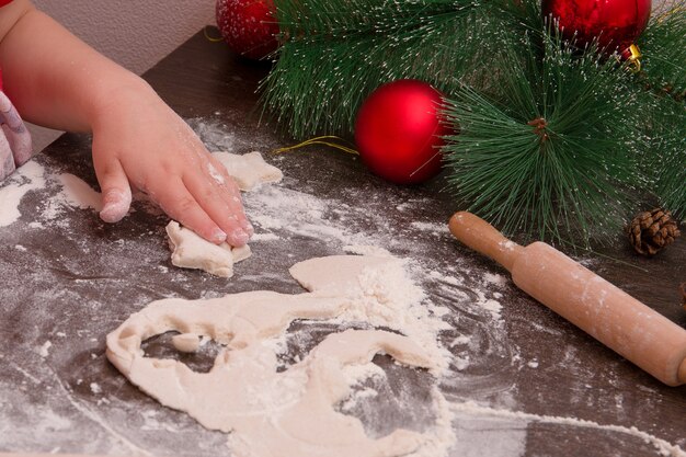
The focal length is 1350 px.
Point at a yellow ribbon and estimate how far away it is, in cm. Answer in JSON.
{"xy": [319, 141], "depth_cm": 89.6}
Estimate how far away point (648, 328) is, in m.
0.69
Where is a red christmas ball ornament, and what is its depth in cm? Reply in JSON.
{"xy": [401, 132], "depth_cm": 83.2}
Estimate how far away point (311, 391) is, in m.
0.65
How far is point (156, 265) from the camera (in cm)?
73.6
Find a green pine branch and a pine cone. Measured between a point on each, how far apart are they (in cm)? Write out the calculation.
Green pine branch: pixel (547, 144), depth ≈ 80.0 cm
Pine cone: pixel (652, 231), depth ≈ 79.3 cm
Offset in the image plane ≈ 8.0 cm
Depth offset = 80.0 − 79.3 = 0.7 cm
Straight-line distance = √(offset in the image plane² + depth offset²) = √(8.0² + 0.7²) = 8.0 cm
